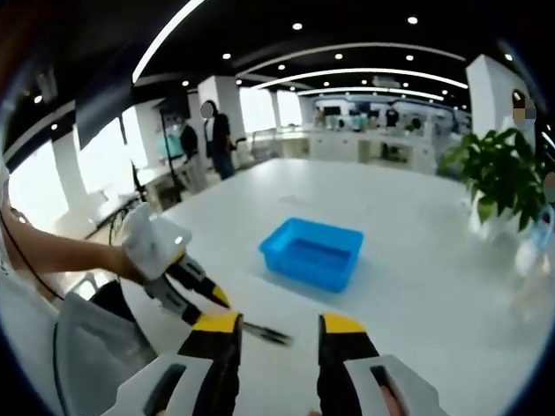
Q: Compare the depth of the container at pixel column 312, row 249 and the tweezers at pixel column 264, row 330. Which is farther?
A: the container
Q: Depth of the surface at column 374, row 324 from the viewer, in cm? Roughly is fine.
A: about 21 cm
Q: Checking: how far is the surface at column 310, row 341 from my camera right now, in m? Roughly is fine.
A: about 0.21 m
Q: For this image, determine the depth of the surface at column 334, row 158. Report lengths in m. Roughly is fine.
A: about 2.64 m
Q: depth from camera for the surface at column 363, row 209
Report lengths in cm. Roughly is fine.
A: about 52 cm
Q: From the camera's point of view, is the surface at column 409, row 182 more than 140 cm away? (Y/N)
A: N
